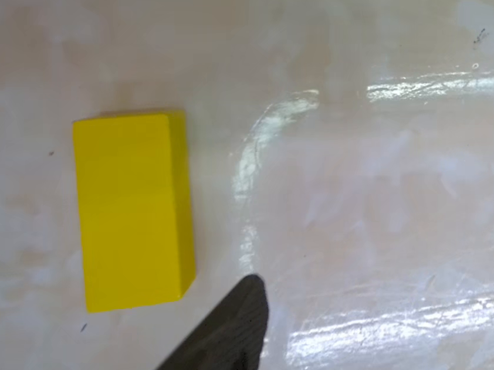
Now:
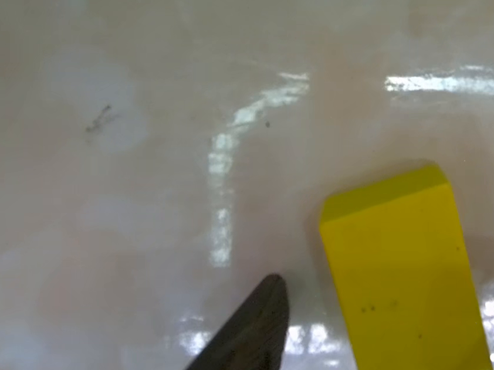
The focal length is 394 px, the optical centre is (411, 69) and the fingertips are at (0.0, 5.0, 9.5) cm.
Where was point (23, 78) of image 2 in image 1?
[442, 15]
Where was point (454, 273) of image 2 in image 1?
out of view
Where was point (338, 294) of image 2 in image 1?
out of view
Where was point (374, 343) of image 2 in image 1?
out of view
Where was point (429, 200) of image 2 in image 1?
out of view
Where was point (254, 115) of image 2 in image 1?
out of view
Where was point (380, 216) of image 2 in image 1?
out of view
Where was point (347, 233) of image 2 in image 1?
out of view
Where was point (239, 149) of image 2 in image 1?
out of view
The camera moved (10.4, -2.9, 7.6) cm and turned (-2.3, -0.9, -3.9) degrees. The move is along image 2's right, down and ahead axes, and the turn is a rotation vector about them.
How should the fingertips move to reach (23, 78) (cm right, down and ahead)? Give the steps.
In image 1: (442, 15)
Lens distortion: small
Corrected for the turn = (442, 15) rotated by (2.3, 0.9, 3.9) degrees = (453, 1)
Parallax in x = 453 - 23 = 430 px
Pixels from centre = 453 - 411 = 42 px
Depth = (focal length · move right - pixels from centre · move ahead) / parallax = (394 · 10.4 - 42 · 7.6) / 430 = (4097.6 - 319.2) / 430 = 3778.4 / 430 = 8.8 cm
Right of the camera = (x - centre x) · depth / focal length = (23 - 411) · 8.8 / 394 = -8.7 cm
Down from the camera = (y - centre y) · depth / focal length = (78 - 69) · 8.8 / 394 = 0.2 cm
Offset = (right, down, depth) - fingertips = (-8.7, 0.2, 8.8) - (0.0, 5.0, 9.5) = (-8.7, -4.8, -0.7) cm
If I closed now, would that point be between the fingertips? no
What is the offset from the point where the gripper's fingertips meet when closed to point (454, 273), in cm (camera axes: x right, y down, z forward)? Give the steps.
In image 1: out of view, so can't triangulate
Depth by eye ≈ 8.9 cm
Right of the camera ≈ 1.0 cm
Down from the camera ≈ 4.3 cm
Offset = (right, down, depth) - fingertips = (1.0, 4.3, 8.9) - (0.0, 5.0, 9.5) = (1.0, -0.7, -0.6) cm
If I closed now, would that point be between the fingertips? yes
